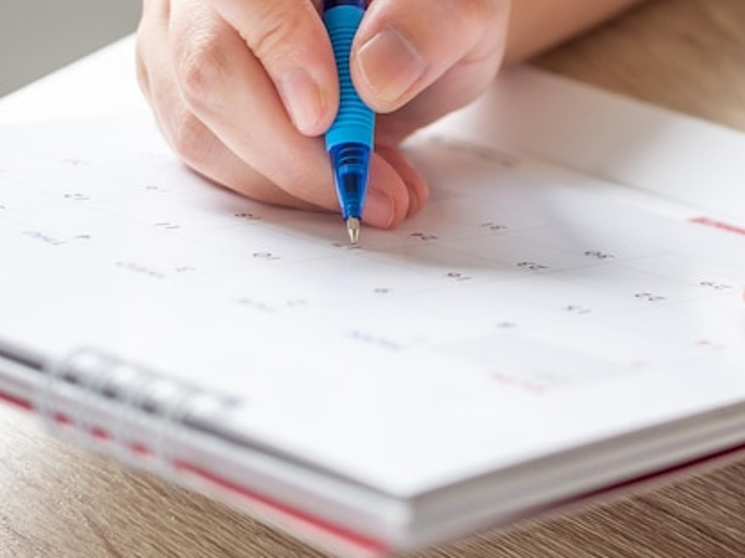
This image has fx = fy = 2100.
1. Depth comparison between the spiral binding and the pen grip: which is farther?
the pen grip
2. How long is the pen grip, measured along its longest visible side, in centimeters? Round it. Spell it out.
three centimetres
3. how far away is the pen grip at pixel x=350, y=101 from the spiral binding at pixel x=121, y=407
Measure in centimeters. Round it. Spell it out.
fifteen centimetres
